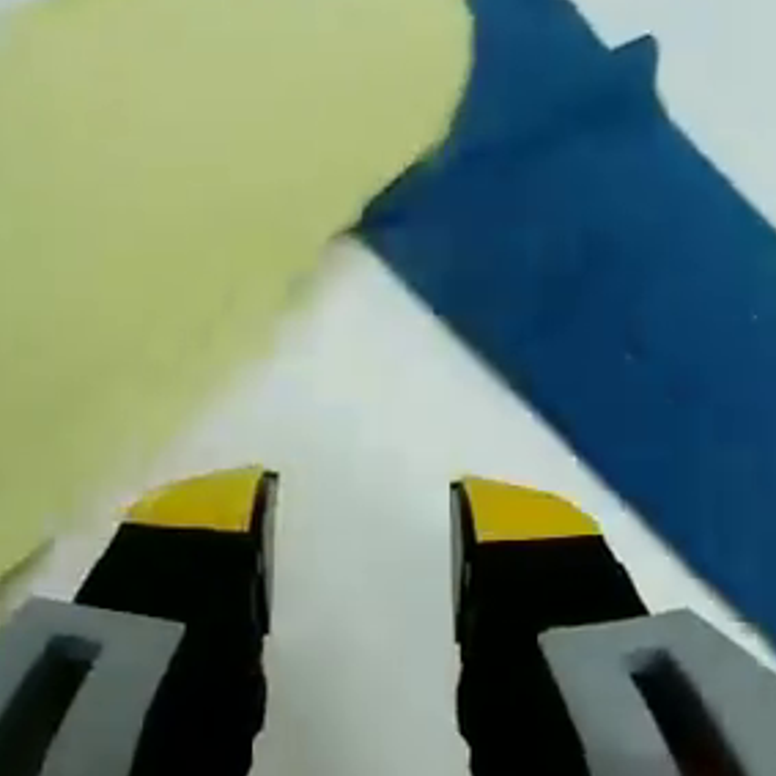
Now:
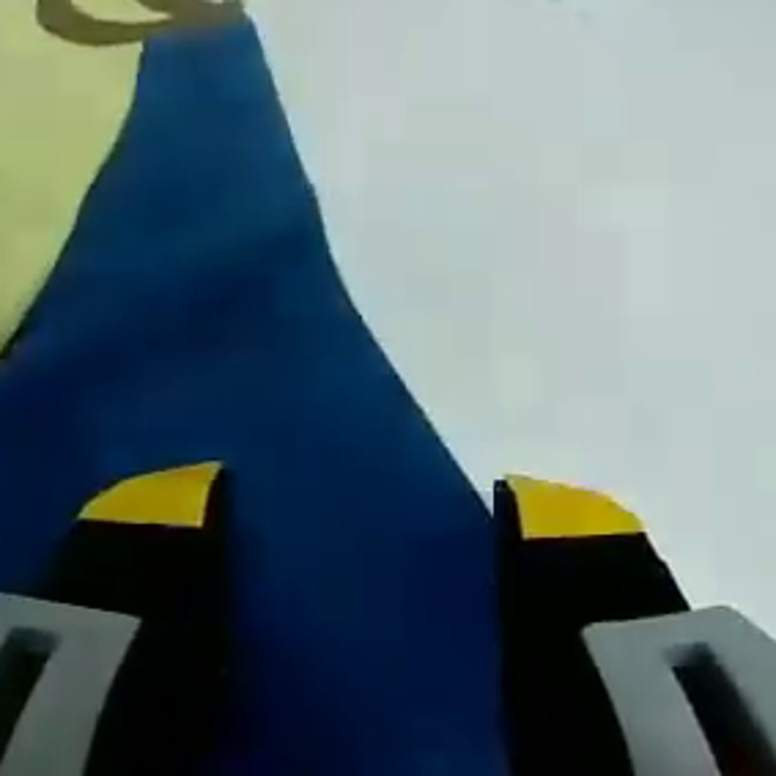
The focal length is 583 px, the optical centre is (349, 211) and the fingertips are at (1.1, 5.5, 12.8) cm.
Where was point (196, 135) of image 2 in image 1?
[533, 33]
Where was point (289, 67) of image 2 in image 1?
out of view
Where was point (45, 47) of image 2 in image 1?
out of view
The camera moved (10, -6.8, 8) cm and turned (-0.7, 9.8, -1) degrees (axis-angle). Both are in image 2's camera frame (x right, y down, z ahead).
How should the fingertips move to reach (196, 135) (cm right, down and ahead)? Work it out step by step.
In image 1: (533, 33)
Lens distortion: too large to triangulate
Depth ≈ 20.1 cm
Right of the camera = (x - centre x) × depth / focal length = (196 - 349) × 20.1 / 583 = -5.3 cm
Down from the camera = (y - centre y) × depth / focal length = (135 - 211) × 20.1 / 583 = -2.6 cm
Offset = (right, down, depth) - fingertips = (-5.3, -2.6, 20.1) - (1.1, 5.5, 12.8) = (-6.4, -8.1, 7.3) cm
Between the fingers? no
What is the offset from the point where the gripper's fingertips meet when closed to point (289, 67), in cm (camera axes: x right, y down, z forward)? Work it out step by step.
In image 1: out of view, so can't triangulate
Depth ≈ 23.6 cm
Right of the camera ≈ -2.5 cm
Down from the camera ≈ -6.0 cm
Offset = (right, down, depth) - fingertips = (-2.5, -6.0, 23.6) - (1.1, 5.5, 12.8) = (-3.6, -11.5, 10.8) cm
Between the fingers? no
